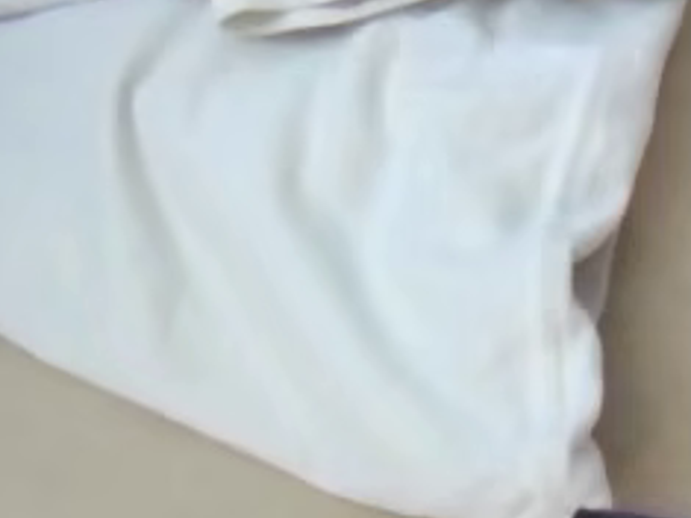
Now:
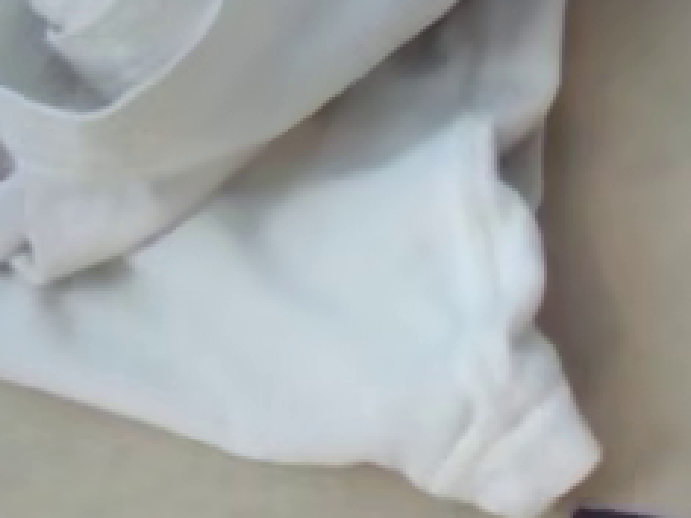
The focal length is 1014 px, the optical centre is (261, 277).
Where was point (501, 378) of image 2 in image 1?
[558, 478]
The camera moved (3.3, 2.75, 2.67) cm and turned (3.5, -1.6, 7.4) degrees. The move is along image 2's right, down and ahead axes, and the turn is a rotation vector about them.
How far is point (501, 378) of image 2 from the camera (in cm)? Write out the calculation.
Match in image 1: (558, 478)
Lens distortion: too large to triangulate
Depth ≈ 17.6 cm
